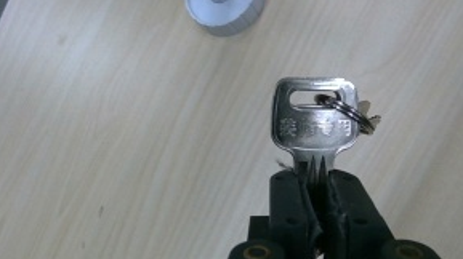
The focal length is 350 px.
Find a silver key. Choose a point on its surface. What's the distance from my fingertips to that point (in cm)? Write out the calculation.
Where the fingertips would meet: at (315, 192), depth ≈ 11.2 cm
Silver key: at (314, 131), depth ≈ 11.3 cm
Ahead = object depth - fingertip depth = 11.3 - 11.2 = 0.1 cm
Right of the fingertips ≈ 0.0 cm
Down from the fingertips ≈ -2.0 cm
Total distance = √(ahead² + right² + down²) = √(0.1² + 0.0² + (-2.0)²) = 2.0 cm
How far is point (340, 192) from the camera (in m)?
0.10
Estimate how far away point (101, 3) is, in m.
0.30
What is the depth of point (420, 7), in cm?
22.7
